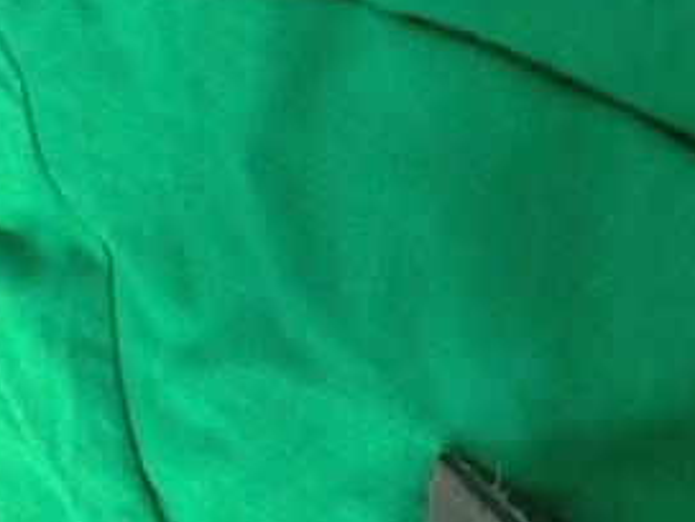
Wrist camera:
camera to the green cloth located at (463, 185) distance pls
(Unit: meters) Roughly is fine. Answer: Roughly 0.13 meters from the viewpoint.
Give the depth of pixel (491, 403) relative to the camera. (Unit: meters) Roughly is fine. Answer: 0.13 meters, roughly.
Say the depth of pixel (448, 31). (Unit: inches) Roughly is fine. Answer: That's 5 inches.
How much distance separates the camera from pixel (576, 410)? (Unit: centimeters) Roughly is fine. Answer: Maybe 13 centimeters.
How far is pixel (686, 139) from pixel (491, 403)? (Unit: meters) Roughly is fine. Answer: Straight line: 0.04 meters.
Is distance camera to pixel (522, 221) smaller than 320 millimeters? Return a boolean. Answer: True
